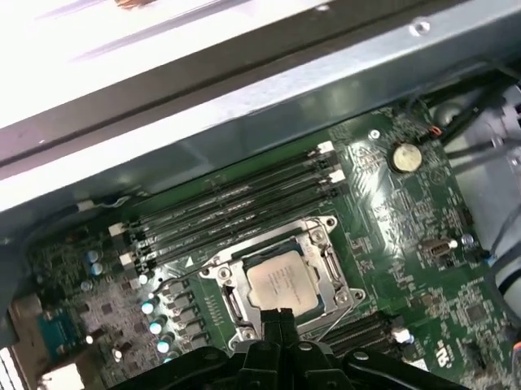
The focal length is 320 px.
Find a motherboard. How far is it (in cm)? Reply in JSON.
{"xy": [340, 227], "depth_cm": 22.8}
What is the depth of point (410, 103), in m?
0.226
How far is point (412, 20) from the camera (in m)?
0.078
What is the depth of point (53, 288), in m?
0.217
